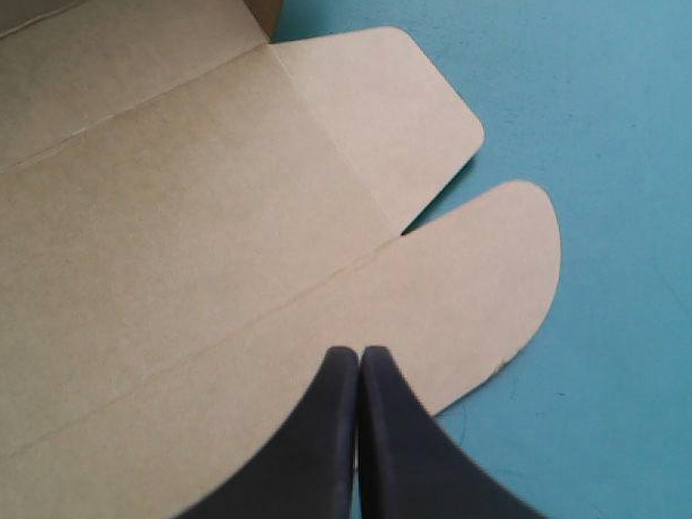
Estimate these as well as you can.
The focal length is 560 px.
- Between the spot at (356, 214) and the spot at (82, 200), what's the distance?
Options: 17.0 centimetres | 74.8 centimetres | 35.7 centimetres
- 17.0 centimetres
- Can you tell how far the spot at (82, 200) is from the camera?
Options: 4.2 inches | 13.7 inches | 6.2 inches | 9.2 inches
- 13.7 inches
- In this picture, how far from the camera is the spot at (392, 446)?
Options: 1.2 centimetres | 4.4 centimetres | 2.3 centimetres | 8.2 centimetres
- 8.2 centimetres
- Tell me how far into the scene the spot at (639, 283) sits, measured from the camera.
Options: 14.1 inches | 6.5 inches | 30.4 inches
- 14.1 inches
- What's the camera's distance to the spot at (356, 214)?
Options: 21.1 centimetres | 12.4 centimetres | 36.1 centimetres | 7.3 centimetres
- 36.1 centimetres
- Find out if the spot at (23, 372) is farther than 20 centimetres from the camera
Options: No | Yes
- Yes
